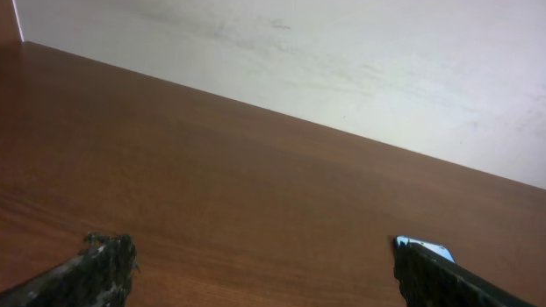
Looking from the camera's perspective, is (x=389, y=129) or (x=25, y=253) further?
(x=389, y=129)

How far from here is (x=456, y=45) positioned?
524mm

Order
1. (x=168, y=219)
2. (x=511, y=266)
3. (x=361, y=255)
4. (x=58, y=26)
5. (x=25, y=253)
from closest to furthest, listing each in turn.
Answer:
(x=25, y=253)
(x=168, y=219)
(x=361, y=255)
(x=511, y=266)
(x=58, y=26)

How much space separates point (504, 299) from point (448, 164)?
2.173ft

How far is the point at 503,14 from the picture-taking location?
1.618 ft

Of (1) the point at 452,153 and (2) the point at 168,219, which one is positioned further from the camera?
(1) the point at 452,153

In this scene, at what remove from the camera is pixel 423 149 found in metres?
0.636

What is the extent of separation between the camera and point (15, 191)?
283 mm

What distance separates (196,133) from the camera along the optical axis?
46.3cm

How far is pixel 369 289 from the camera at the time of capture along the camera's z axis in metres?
0.301

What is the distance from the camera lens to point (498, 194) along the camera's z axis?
574mm

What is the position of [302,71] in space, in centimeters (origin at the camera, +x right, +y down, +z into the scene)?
(5.9, -16.5, 57.3)

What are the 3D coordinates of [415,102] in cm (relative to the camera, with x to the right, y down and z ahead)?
(29.2, -10.5, 58.4)

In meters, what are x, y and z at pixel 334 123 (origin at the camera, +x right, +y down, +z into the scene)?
(0.134, -0.066, 0.623)

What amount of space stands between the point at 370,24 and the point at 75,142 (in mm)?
512

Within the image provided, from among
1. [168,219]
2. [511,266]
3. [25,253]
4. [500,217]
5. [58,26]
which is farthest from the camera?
[58,26]

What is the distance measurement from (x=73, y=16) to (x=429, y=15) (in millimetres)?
675

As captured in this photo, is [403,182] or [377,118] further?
[377,118]

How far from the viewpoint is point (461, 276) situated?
0.073 metres

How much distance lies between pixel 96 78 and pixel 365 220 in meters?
0.533

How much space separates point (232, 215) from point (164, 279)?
0.106 meters

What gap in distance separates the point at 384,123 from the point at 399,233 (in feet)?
0.955

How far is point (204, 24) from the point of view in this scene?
1.780 feet
